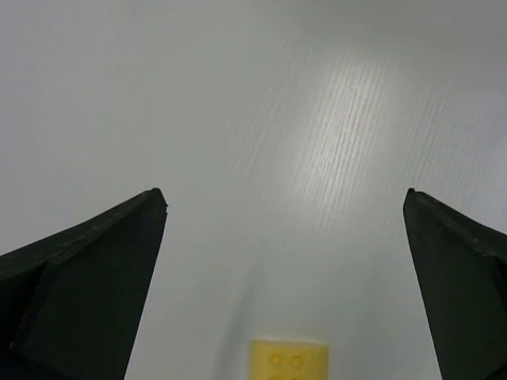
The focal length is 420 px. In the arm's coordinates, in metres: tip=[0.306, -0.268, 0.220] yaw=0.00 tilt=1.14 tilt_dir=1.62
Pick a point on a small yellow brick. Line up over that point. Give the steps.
Small yellow brick: at (289, 366)
Going straight down, the gripper lands at: (320, 237)
Gap right in the picture: about -0.025 m
Gap up in the picture: about -0.097 m
Picture right, in the arm's axes = (cos(yaw), sin(yaw)) = (cos(0.00), sin(0.00)) = (1.000, 0.000)
Picture up, in the arm's axes = (-sin(yaw), cos(yaw)) = (0.000, 1.000)
Move = gap right * picture right + gap up * picture up = -0.025 * (1.000, 0.000) + (-0.097) * (0.000, 1.000) = (-0.025, -0.097) m
Goal = tip + move = (0.306, -0.268) + (-0.025, -0.097) = (0.281, -0.365) m
Length of the move = sqrt((-0.025)^2 + (-0.097)^2) = 0.100 m
Lined up before the move (within 0.02 m)? 0.100 >= 0.02, so no
